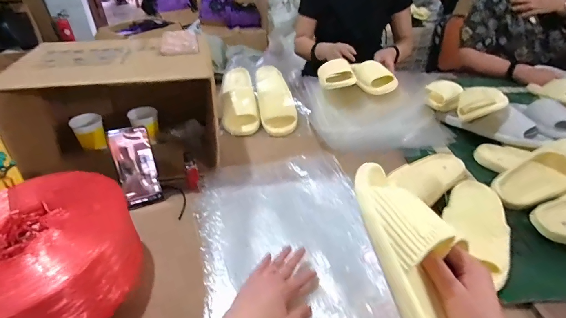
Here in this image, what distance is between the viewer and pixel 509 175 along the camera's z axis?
70.5cm

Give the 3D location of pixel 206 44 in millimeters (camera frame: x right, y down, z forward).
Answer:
(-190, -284, 798)

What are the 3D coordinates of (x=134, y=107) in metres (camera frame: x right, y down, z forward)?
(-0.391, -0.137, 0.845)

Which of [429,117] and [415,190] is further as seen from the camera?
[429,117]

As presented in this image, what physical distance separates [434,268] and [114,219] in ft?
1.584

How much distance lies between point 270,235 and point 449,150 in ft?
1.770

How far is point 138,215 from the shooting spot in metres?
0.648

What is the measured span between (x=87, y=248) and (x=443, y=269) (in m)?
0.499

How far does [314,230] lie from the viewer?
2.065 ft

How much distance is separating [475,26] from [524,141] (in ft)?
2.609

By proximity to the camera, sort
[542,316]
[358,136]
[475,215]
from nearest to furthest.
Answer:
[542,316], [475,215], [358,136]

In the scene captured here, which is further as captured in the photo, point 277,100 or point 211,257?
point 277,100

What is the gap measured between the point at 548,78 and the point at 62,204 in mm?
1526

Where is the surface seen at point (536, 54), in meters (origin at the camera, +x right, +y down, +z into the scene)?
(1.084, -0.447, 1.416)

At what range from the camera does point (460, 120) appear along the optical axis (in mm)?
912

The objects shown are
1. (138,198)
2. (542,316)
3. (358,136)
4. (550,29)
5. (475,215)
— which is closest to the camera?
(542,316)

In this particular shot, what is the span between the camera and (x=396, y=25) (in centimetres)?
136.9

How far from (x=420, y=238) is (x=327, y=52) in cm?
97.6

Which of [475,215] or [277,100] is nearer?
[475,215]

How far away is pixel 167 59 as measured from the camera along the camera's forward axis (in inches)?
28.26

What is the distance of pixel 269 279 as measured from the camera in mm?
478

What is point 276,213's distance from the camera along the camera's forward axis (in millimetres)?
652

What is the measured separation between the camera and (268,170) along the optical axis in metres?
0.743
